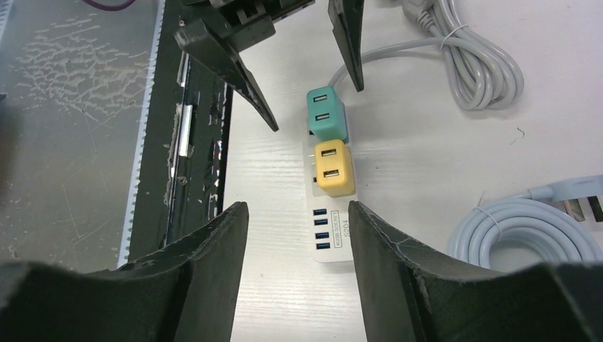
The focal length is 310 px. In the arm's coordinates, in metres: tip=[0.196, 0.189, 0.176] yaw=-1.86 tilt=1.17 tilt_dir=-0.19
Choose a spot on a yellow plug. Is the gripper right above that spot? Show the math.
Yellow plug: at (331, 152)
Where the gripper would land: (335, 230)
Offset right in the image ≈ 0.004 m
Offset up in the image ≈ 0.059 m
Image right, in the arm's axes = (cos(yaw), sin(yaw)) = (cos(-1.86), sin(-1.86)) = (-0.285, -0.958)
Image up, in the arm's axes = (-sin(yaw), cos(yaw)) = (0.958, -0.285)
Move = offset right × image right + offset up × image up = 0.004 × (-0.285, -0.958) + 0.059 × (0.958, -0.285) = (0.055, -0.021) m
New position = tip + move = (0.196, 0.189) + (0.055, -0.021) = (0.251, 0.168) m
Length of the move = √(0.055² + (-0.021)²) = 0.059 m
Lined up (within 0.02 m)? 0.059 ≥ 0.02, so no
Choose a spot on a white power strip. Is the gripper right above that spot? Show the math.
White power strip: at (327, 208)
Where the gripper would land: (335, 230)
Offset right in the image ≈ -0.007 m
Offset up in the image ≈ 0.021 m
Image right, in the arm's axes = (cos(yaw), sin(yaw)) = (cos(-1.86), sin(-1.86)) = (-0.285, -0.958)
Image up, in the arm's axes = (-sin(yaw), cos(yaw)) = (0.958, -0.285)
Move = offset right × image right + offset up × image up = -0.007 × (-0.285, -0.958) + 0.021 × (0.958, -0.285) = (0.022, 0.001) m
New position = tip + move = (0.196, 0.189) + (0.022, 0.001) = (0.218, 0.190) m
Length of the move = √(0.022² + 0.001²) = 0.022 m
Lined up (within 0.02 m)? 0.022 ≥ 0.02, so no
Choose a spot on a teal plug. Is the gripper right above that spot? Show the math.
Teal plug: at (327, 125)
Where the gripper would land: (335, 230)
Offset right in the image ≈ 0.002 m
Offset up in the image ≈ 0.083 m
Image right, in the arm's axes = (cos(yaw), sin(yaw)) = (cos(-1.86), sin(-1.86)) = (-0.285, -0.958)
Image up, in the arm's axes = (-sin(yaw), cos(yaw)) = (0.958, -0.285)
Move = offset right × image right + offset up × image up = 0.002 × (-0.285, -0.958) + 0.083 × (0.958, -0.285) = (0.079, -0.026) m
New position = tip + move = (0.196, 0.189) + (0.079, -0.026) = (0.275, 0.163) m
Length of the move = √(0.079² + (-0.026)²) = 0.083 m
Lined up (within 0.02 m)? 0.083 ≥ 0.02, so no
